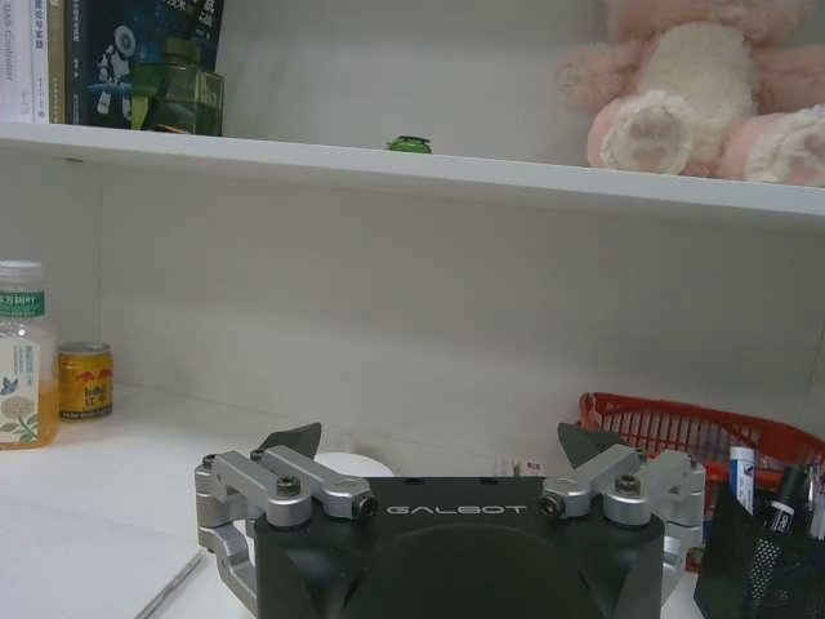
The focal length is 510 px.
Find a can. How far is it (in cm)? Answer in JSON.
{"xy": [87, 366], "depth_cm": 62.6}
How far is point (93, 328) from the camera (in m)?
0.77
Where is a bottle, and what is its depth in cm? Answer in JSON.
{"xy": [27, 334], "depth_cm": 54.2}
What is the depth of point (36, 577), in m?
0.36
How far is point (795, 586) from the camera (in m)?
0.35
